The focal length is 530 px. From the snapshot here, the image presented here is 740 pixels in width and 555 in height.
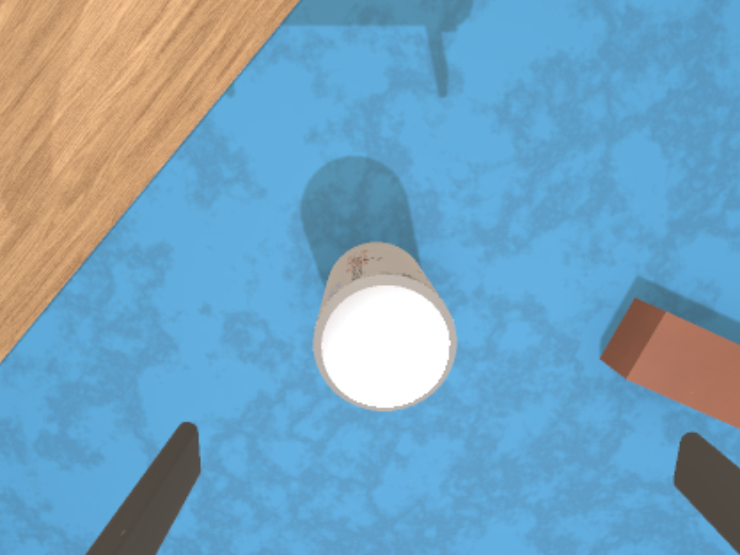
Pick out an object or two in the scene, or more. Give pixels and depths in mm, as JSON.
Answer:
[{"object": "block", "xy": [700, 369], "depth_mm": 333}, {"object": "can", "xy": [382, 330], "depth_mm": 235}]

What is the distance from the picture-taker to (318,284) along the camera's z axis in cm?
35.5

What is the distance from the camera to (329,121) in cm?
33.5

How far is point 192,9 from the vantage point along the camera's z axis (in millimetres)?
1082

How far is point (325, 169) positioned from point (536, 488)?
278mm

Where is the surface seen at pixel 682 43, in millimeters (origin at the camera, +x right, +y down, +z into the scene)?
(191, -143, 332)

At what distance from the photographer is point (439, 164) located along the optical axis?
13.46 inches

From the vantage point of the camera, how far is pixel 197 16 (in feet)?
3.559

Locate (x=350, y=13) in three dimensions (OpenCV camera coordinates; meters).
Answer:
(-0.012, -0.159, 0.324)

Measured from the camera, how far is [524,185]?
13.62 inches

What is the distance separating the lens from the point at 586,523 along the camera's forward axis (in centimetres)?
39.6

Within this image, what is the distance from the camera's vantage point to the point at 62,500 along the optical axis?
0.382m
